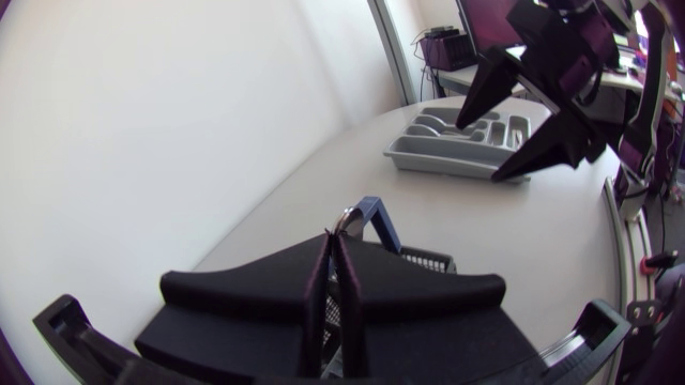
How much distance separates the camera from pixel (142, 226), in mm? 462 millimetres
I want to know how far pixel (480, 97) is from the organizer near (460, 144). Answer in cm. 34.8 centimetres
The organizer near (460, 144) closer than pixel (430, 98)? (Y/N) Y
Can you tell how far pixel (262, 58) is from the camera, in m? 0.694 metres
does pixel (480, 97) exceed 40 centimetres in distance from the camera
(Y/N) N
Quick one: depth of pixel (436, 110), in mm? 699 millimetres
